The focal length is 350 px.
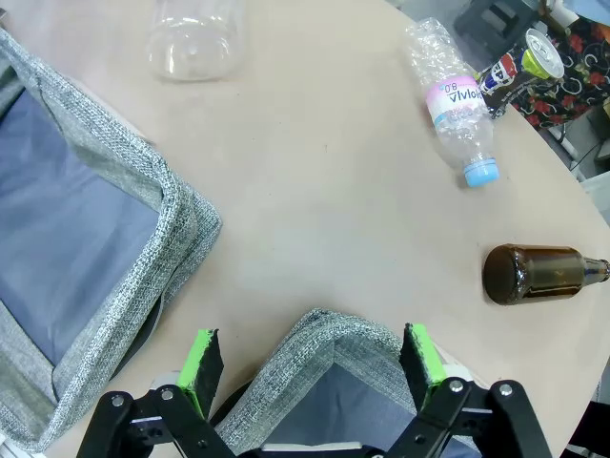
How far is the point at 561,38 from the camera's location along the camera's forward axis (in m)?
0.580

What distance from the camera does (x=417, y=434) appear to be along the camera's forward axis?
2.84 inches

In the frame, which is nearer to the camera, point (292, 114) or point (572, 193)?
point (292, 114)

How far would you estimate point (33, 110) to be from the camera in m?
0.247

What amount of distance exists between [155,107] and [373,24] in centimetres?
24.4

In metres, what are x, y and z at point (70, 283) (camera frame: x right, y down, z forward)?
(-0.191, 0.039, 0.234)

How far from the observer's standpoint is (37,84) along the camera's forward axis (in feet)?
0.513

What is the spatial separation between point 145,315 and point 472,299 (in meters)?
0.270

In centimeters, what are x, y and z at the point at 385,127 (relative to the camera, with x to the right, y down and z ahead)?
(7.5, -10.0, 30.1)

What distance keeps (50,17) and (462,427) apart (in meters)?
0.517

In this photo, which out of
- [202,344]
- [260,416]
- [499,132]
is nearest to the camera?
[202,344]

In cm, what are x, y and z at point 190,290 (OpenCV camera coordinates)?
(-8.8, 4.2, 25.4)

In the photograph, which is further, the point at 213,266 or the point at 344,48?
the point at 344,48

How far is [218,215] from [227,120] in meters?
0.084

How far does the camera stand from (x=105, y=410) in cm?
7.8

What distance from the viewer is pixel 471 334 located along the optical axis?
28.2cm

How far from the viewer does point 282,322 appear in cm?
26.1

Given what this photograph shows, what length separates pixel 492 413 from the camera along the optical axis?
0.081 meters

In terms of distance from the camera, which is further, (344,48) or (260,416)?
(344,48)

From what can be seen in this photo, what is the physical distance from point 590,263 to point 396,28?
0.335m

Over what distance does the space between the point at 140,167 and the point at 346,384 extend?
213mm

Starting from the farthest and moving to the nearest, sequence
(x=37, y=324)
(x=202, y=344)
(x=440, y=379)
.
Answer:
(x=37, y=324) → (x=202, y=344) → (x=440, y=379)

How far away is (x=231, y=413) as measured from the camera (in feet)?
0.565
